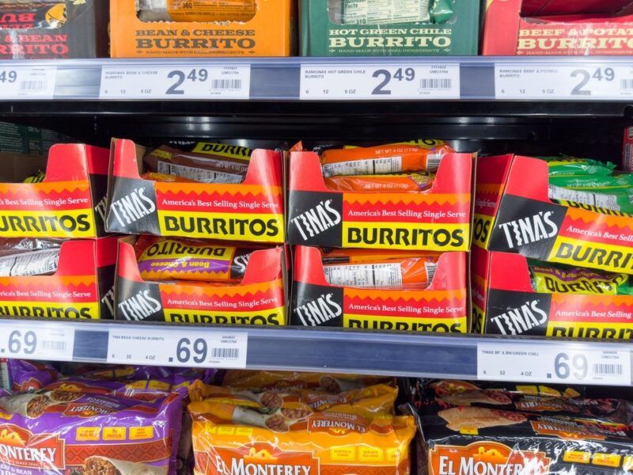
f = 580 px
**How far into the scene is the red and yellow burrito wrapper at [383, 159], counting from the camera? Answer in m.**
Roughly 0.61 meters from the viewpoint.

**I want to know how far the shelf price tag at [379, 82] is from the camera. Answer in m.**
Somewhere near 0.52 meters.

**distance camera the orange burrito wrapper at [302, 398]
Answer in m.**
Approximately 0.66 meters.

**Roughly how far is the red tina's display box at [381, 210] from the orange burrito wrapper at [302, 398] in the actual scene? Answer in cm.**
Straight line: 25 centimeters.

